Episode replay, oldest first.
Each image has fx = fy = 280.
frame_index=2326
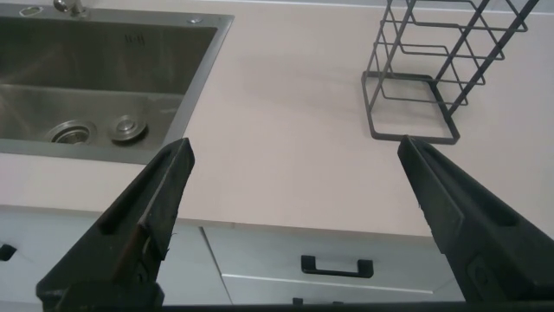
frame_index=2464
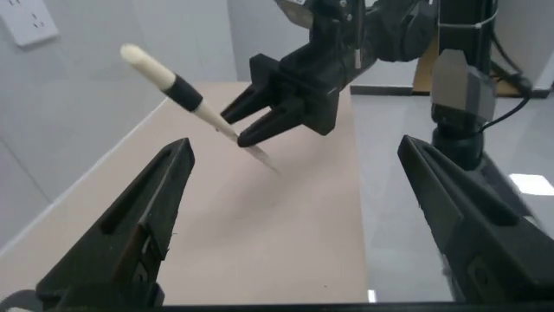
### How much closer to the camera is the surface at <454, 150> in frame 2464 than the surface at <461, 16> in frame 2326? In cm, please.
14.2

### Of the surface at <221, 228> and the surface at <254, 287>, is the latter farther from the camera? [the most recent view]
no

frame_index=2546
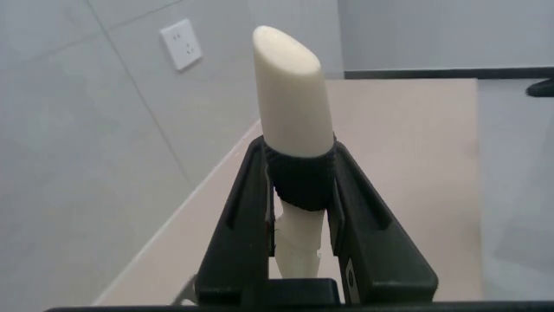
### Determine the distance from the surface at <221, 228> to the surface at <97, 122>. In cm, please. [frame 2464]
42.0

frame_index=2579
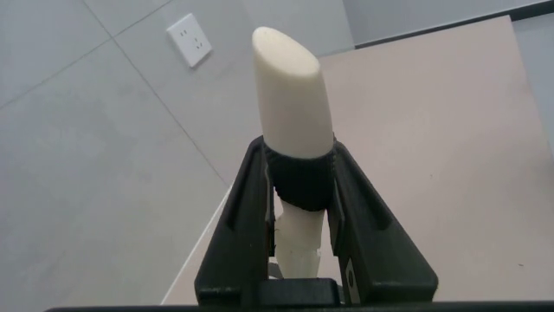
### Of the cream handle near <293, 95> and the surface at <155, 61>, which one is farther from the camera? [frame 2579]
surface at <155, 61>

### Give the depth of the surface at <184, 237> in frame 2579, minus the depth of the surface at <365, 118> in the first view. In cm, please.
14.3

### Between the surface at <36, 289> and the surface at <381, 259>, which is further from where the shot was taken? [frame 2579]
surface at <36, 289>

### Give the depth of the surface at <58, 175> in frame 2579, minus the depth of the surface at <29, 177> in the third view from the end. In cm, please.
-12.4

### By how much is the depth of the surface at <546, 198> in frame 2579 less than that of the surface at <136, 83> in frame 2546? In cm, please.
12.7

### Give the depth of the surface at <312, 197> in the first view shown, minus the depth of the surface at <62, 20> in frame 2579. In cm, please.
-5.5

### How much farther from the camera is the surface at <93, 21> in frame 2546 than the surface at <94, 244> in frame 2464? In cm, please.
37.0

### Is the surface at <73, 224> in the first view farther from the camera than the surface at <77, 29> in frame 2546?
no

